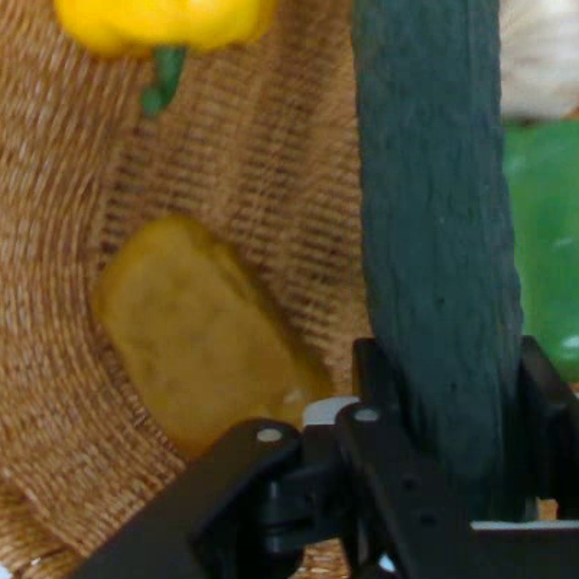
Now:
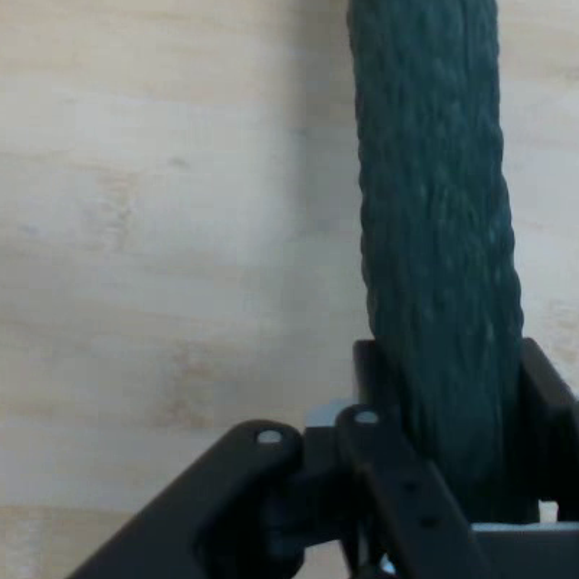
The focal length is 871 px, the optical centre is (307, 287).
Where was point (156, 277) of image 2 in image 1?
out of view
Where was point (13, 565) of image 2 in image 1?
out of view
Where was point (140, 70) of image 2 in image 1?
out of view
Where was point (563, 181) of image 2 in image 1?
out of view
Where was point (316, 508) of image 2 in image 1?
moved
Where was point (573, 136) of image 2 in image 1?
out of view
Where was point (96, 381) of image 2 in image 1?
out of view
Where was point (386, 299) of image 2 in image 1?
moved
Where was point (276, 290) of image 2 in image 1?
out of view
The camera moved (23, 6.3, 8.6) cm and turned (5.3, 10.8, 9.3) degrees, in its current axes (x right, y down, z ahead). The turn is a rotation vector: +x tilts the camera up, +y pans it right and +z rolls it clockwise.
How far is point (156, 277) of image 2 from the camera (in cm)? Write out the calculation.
Match in image 1: out of view, so can't triangulate
Depth by eye: about 25.2 cm
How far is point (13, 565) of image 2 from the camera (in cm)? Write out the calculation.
Match in image 1: out of view, so can't triangulate
Depth by eye: about 23.1 cm
